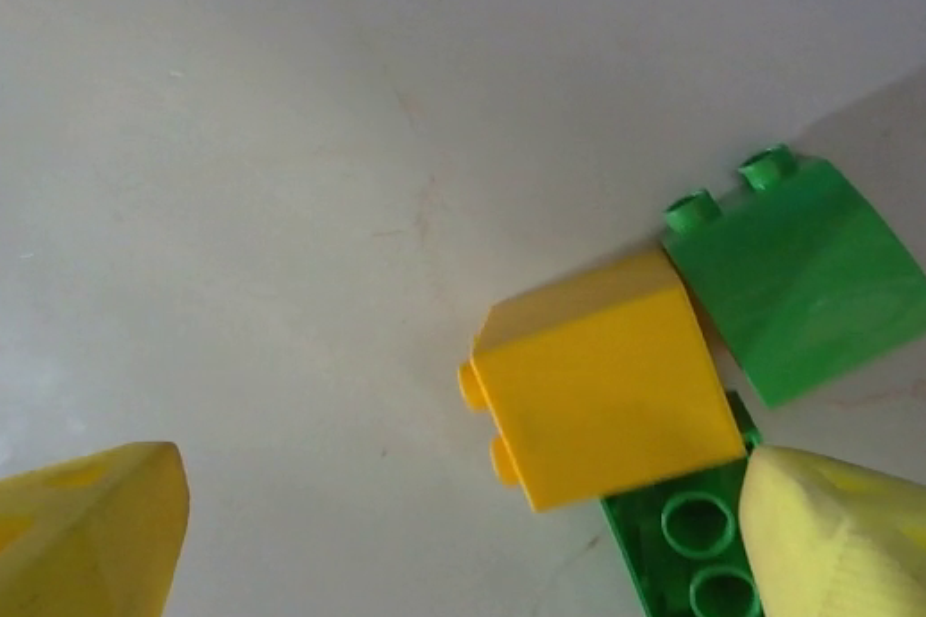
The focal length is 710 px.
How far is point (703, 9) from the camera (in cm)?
13.6
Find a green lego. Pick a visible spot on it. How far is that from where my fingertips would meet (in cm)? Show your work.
Where the fingertips would meet: pixel (465, 478), depth ≈ 9.4 cm
Green lego: pixel (807, 285), depth ≈ 11.4 cm
Forward = object depth − fingertip depth = 11.4 − 9.4 = 2.0 cm
Right of the fingertips ≈ 5.6 cm
Down from the fingertips ≈ -2.4 cm
Total distance = √(forward² + right² + down²) = √(2.0² + 5.6² + (-2.4)²) = 6.4 cm
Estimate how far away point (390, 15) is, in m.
0.147
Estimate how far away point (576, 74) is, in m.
0.142
